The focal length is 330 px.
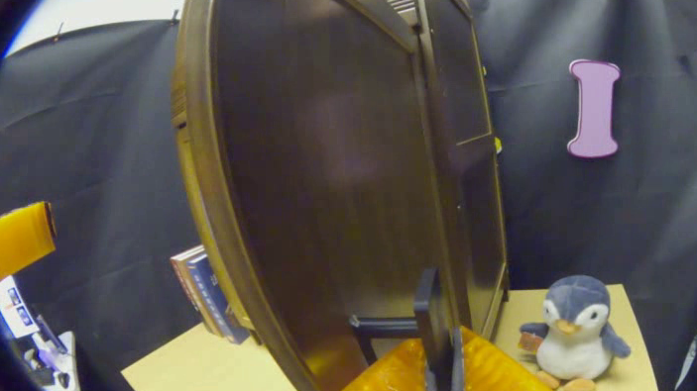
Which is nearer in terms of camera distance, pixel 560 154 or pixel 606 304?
pixel 606 304

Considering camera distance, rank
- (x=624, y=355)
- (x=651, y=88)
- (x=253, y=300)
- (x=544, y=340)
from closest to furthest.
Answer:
(x=253, y=300) < (x=624, y=355) < (x=544, y=340) < (x=651, y=88)

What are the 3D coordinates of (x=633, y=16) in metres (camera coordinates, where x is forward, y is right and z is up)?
(0.467, 0.715, 0.606)

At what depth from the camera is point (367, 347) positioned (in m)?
0.147

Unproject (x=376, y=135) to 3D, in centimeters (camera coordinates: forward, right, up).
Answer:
(20.9, 1.7, 4.6)

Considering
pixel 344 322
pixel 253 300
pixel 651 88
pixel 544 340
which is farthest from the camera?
pixel 651 88

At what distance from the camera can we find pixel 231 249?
0.111 metres

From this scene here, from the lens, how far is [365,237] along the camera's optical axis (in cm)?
18.0

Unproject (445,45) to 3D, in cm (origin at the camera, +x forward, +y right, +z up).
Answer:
(35.5, 11.1, 22.4)

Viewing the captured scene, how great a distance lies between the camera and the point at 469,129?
420mm

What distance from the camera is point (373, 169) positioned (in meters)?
0.201

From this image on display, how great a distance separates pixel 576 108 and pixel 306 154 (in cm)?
80.0

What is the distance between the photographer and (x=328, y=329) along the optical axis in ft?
0.445

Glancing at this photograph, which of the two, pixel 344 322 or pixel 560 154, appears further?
pixel 560 154

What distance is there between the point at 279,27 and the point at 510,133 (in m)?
0.767

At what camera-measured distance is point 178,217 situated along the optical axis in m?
1.050

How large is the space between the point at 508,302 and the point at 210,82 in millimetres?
767

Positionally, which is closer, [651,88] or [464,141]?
[464,141]

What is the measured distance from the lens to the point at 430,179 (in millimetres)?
319

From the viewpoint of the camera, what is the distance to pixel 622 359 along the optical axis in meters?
0.316

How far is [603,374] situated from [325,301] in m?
0.524

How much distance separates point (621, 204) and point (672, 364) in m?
0.726

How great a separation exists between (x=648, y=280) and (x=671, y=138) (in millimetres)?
495
